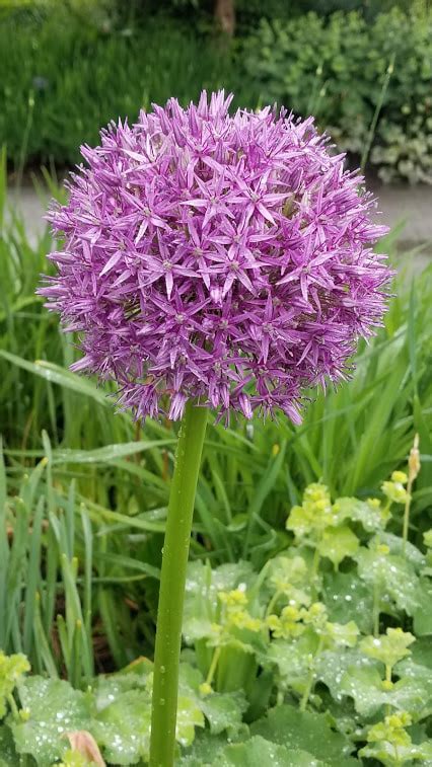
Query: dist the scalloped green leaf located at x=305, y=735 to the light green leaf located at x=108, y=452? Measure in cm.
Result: about 19 centimeters
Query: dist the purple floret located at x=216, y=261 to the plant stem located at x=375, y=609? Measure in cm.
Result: about 24 centimeters
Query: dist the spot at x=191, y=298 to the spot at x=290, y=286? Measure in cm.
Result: about 4 centimeters
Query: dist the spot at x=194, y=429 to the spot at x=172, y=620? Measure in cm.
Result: about 7 centimeters
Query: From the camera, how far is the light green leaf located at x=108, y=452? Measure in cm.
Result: about 70 centimeters
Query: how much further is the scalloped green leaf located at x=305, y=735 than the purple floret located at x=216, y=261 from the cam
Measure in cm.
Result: about 13 centimeters
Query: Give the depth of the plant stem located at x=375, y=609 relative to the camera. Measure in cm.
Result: about 63 centimeters
